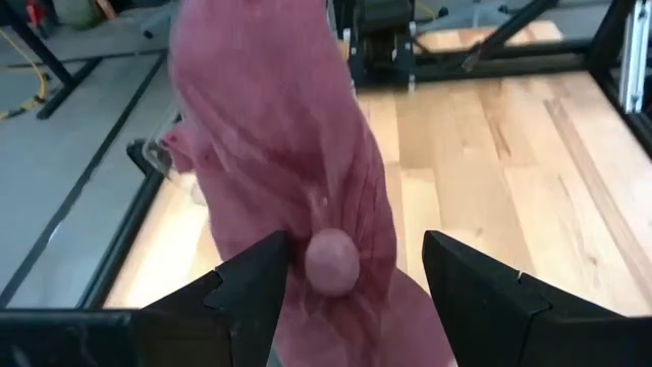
How much farther from the viewer is the spot at pixel [199, 94] than the spot at pixel [282, 284]? Roughly 2.2cm
Work out how far the spot at pixel [13, 145] is from the spot at pixel [621, 90]. Roughly 338.4cm
So how much further back is the spot at pixel [460, 139] than the spot at pixel [225, 102], then? Roughly 41.6cm
Which is more close to camera, the spot at pixel [482, 315] or the spot at pixel [13, 145]? The spot at pixel [482, 315]
How far into the scene is the spot at pixel [621, 90], counting from the camera? Roughly 51.1cm
